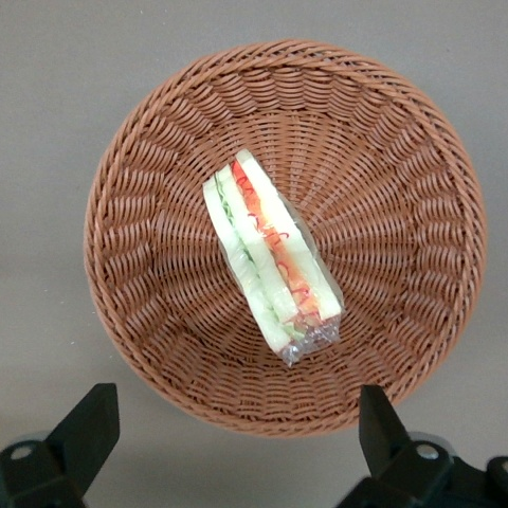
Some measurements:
Which side of the image, left or right, is nearer to the basket at 358,148?
right
To drag the basket at 358,148 toward the middle of the image, which side of it do you hold, left or right?
left
